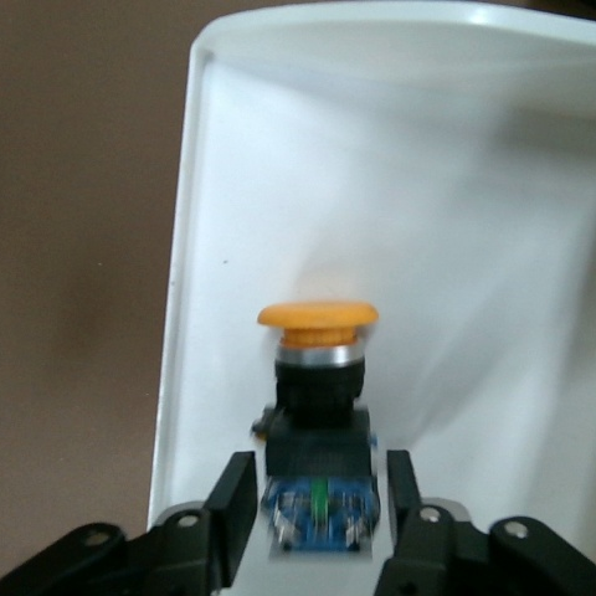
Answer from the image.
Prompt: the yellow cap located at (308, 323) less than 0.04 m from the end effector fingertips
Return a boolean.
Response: False

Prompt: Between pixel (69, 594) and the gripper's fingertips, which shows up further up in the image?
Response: The gripper's fingertips

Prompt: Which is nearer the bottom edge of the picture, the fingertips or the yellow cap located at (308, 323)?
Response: The fingertips

